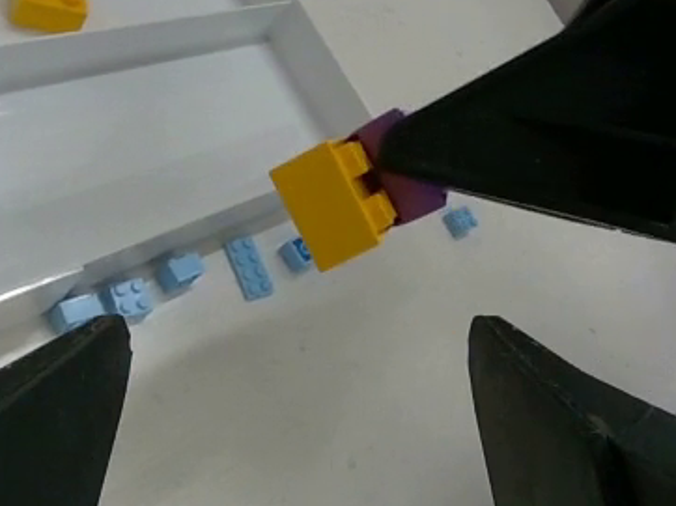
<question>With sorted(objs, key=lambda o: o.x), would the tray at pixel (15, 167) appear after or before a detection at the image's centre column?</question>
<answer>before</answer>
<question>Rotating the image by a full turn, which half holds the tray at pixel (15, 167), left or right?</question>
<answer>left</answer>
